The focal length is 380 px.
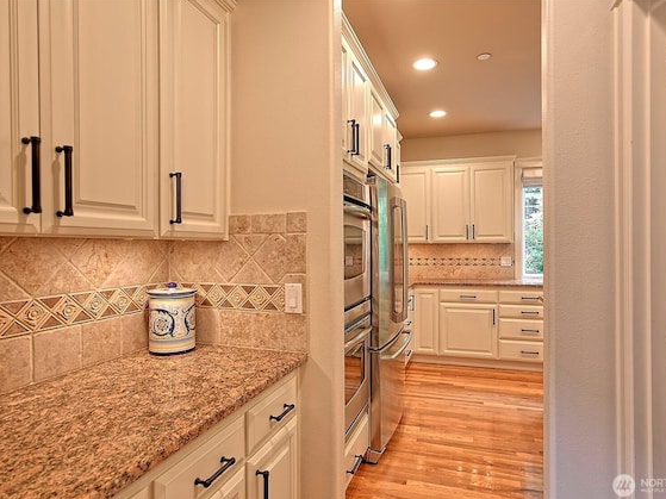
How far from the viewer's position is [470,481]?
6.95 ft

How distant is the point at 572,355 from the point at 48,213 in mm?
1580

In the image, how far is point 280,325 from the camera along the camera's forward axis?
5.09ft

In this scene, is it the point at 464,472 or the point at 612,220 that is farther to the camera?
the point at 464,472

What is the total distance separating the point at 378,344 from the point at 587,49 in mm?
1713

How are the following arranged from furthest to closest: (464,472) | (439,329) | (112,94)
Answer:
(439,329), (464,472), (112,94)

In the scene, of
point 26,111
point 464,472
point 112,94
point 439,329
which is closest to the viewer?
point 26,111

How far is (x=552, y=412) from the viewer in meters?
1.28

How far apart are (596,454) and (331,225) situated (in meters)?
1.18

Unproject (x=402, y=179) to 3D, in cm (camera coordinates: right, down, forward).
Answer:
(85, -86, 466)

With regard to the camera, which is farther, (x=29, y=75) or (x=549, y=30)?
(x=549, y=30)

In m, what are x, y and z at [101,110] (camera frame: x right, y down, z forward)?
(-0.65, -0.39, 1.09)

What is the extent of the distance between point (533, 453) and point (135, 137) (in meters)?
2.76

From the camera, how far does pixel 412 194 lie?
15.2 ft

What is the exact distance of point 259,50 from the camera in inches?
63.0

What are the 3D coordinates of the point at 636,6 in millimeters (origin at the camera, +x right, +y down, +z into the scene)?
(905, -723, 1123)

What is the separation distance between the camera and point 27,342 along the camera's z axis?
1176mm

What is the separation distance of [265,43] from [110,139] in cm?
80

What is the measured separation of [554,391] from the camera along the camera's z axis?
1276mm

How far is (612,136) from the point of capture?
1.20 metres

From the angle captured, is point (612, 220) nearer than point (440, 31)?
Yes

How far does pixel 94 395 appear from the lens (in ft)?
3.58

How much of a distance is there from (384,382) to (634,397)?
143 cm
